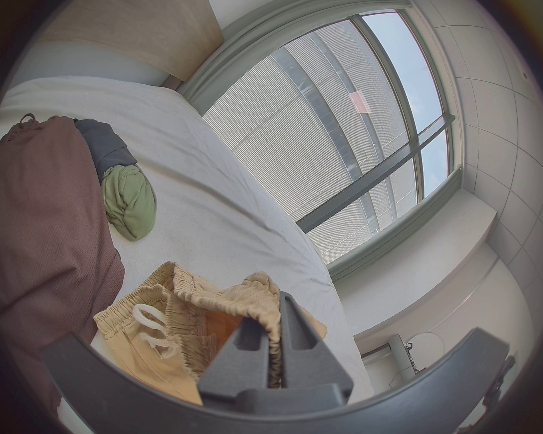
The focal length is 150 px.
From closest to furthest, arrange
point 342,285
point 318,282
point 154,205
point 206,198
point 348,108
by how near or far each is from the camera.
point 154,205, point 206,198, point 318,282, point 348,108, point 342,285

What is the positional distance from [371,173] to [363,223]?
23.52 inches

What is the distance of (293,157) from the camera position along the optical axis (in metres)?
1.203

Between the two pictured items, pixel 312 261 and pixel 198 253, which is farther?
pixel 312 261

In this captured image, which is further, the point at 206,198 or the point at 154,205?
the point at 206,198

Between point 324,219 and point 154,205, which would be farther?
point 324,219

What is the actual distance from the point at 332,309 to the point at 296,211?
0.976 meters

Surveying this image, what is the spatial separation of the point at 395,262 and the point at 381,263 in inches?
7.73

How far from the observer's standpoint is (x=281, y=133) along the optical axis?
1.086 meters

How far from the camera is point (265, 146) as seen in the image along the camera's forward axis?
3.709ft

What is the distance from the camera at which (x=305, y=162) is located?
123.9 cm

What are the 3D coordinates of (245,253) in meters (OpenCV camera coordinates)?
(-0.075, 0.104, 0.419)

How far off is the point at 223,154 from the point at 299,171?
726 millimetres

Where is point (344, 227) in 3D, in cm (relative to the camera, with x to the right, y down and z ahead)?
(83.2, 11.5, 157.4)

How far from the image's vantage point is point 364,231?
164.2cm

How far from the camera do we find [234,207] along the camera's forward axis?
0.518 metres

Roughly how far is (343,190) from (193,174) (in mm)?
1414

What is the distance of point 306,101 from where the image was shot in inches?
37.91

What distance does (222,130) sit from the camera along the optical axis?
1.007 m

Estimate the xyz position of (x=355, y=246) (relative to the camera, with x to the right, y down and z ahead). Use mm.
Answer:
(1095, 373, 1730)

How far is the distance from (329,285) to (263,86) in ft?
5.249

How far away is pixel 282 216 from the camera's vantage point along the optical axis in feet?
3.607

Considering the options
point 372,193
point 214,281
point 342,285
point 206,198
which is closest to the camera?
point 214,281
